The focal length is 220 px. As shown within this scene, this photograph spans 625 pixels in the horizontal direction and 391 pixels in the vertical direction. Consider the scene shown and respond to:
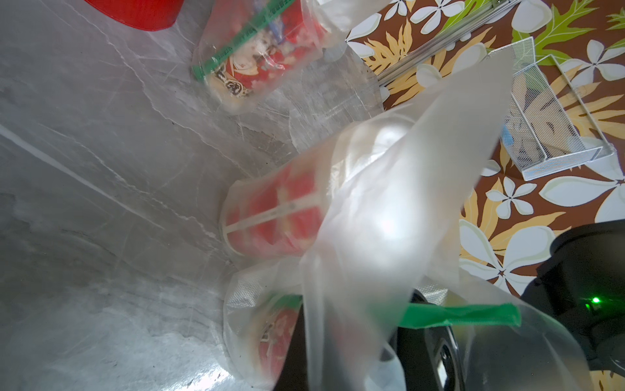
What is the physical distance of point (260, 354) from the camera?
0.204 metres

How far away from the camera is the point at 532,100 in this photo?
0.547 metres

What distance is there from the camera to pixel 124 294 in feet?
0.561

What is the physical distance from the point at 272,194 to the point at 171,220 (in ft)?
0.363

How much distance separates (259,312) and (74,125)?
214mm

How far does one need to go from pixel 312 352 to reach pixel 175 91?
27.0 centimetres

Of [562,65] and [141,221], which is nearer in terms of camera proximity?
[141,221]

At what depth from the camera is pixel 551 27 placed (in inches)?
21.29

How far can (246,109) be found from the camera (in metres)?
0.291

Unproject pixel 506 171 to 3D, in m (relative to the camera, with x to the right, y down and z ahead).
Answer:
(0.505, -0.053, 0.568)

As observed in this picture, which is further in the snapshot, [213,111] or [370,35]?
[370,35]

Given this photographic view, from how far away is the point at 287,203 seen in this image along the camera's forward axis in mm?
153

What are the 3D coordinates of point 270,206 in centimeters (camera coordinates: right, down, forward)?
(-3.1, 0.9, 16.8)

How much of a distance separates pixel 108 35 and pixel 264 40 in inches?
5.73

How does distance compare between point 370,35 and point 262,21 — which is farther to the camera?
point 370,35

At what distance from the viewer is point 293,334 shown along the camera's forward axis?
0.077 meters

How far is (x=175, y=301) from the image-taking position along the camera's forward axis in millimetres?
194

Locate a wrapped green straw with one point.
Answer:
(463,314)
